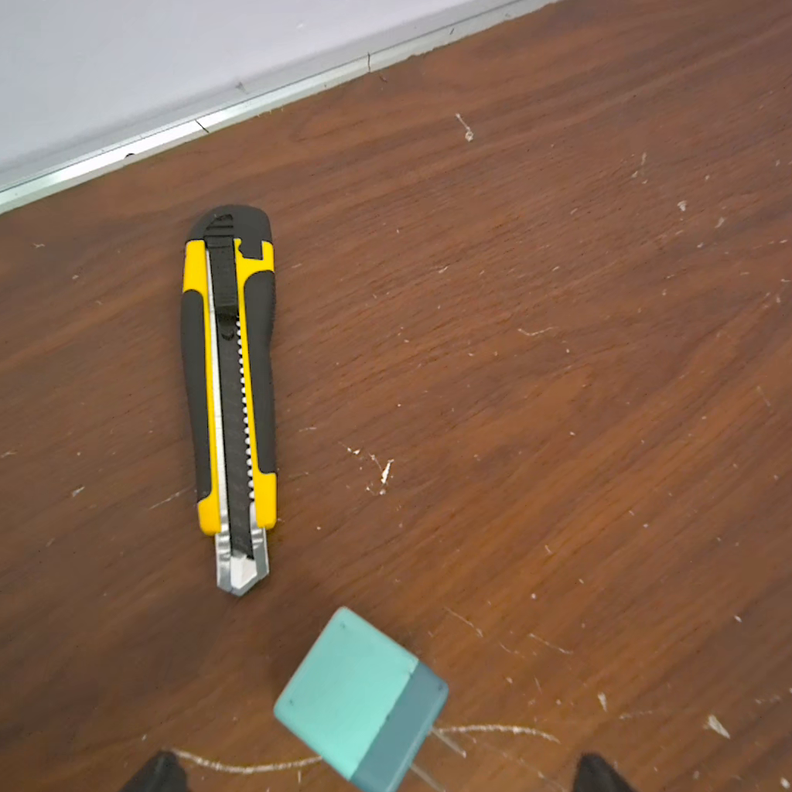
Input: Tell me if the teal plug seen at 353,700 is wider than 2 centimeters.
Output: Yep
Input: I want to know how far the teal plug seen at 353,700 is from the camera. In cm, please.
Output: 16.8 centimeters
